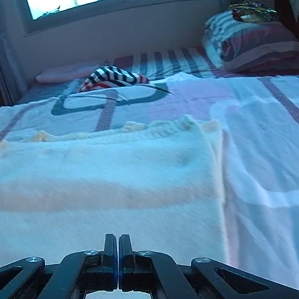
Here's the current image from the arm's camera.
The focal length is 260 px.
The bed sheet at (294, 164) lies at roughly 295 mm from the camera.
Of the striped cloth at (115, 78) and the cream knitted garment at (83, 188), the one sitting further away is the striped cloth.
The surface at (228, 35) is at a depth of 1339 mm.
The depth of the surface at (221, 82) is 527 mm.
